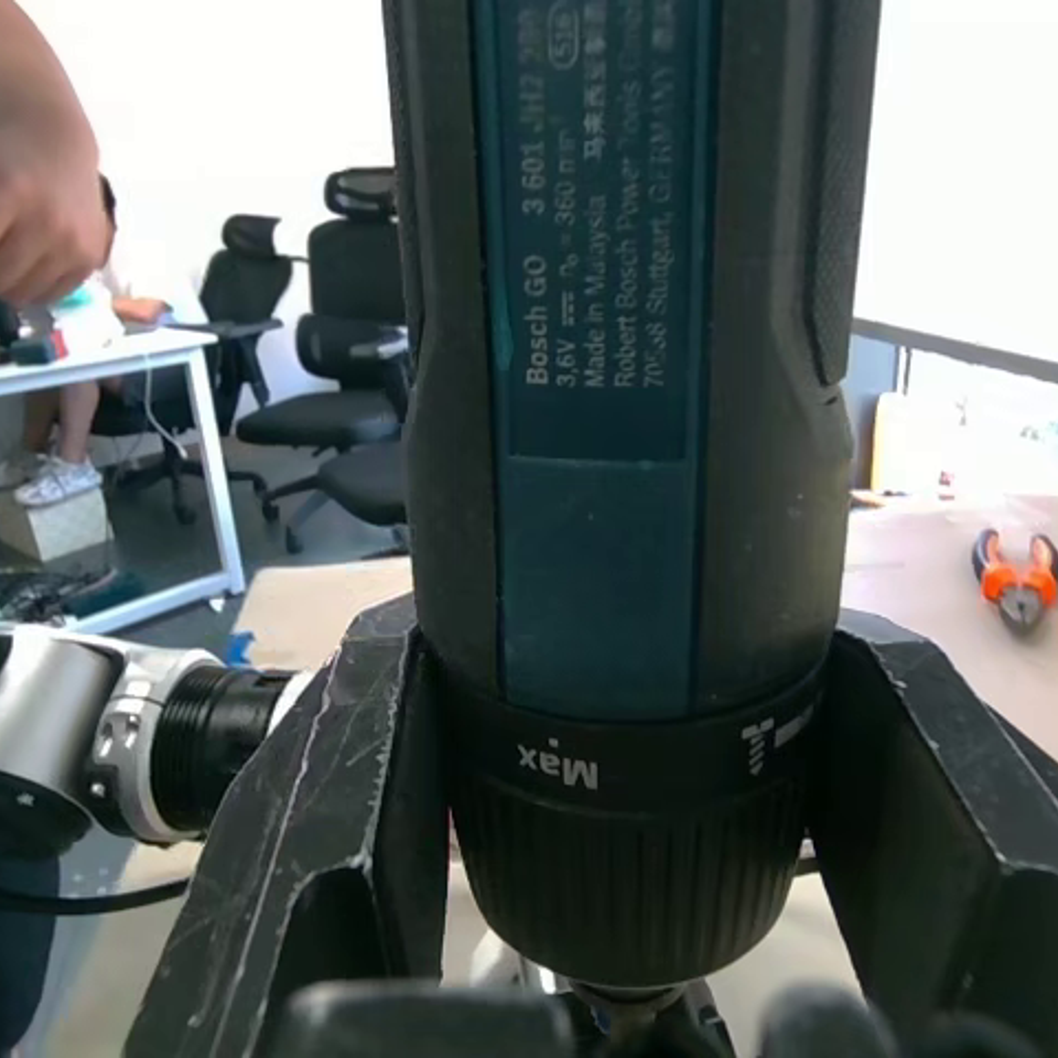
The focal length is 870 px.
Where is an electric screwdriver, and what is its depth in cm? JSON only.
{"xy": [633, 175], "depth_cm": 5.8}
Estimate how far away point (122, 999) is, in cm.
31.1
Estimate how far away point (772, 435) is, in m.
0.063
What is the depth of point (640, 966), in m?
0.082
